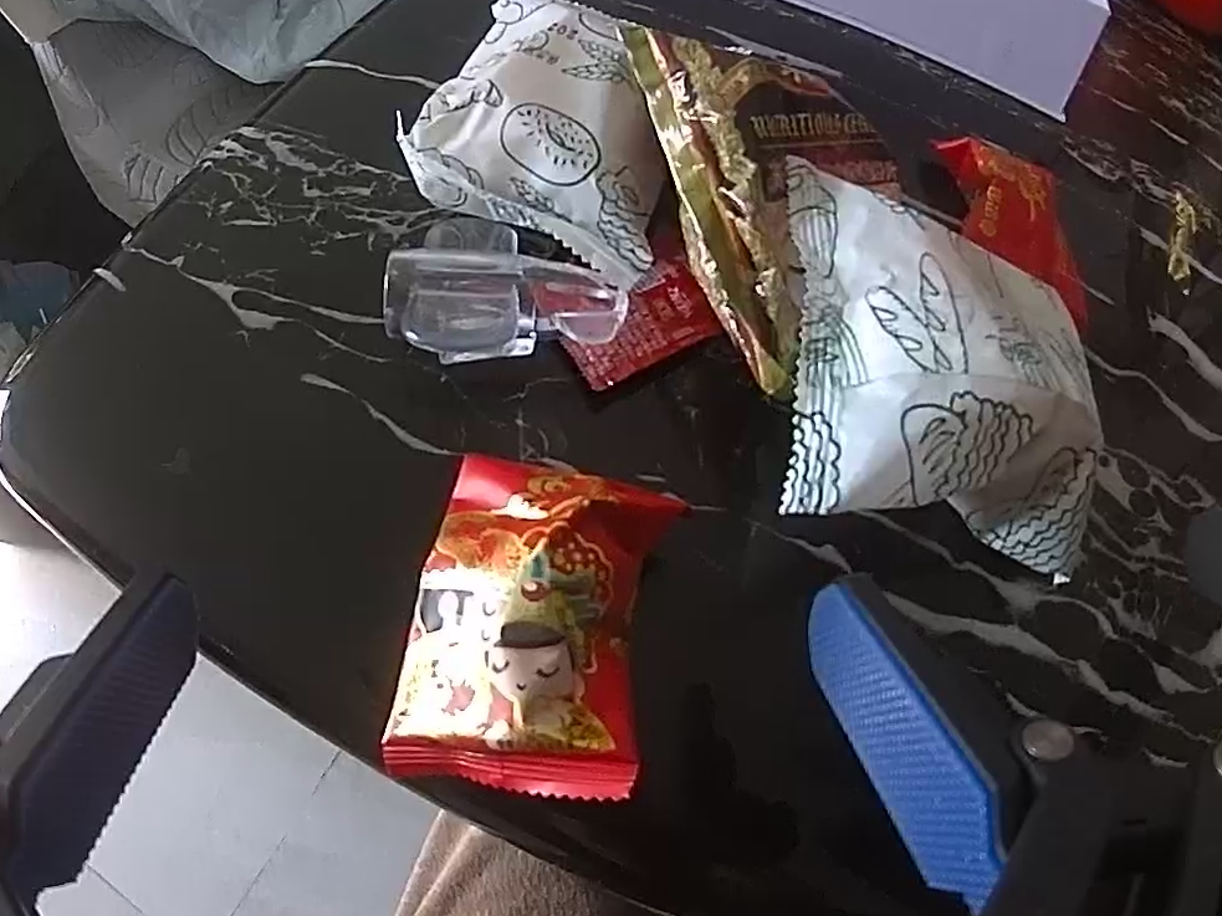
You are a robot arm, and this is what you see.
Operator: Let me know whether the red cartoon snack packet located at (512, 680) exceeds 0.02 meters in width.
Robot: yes
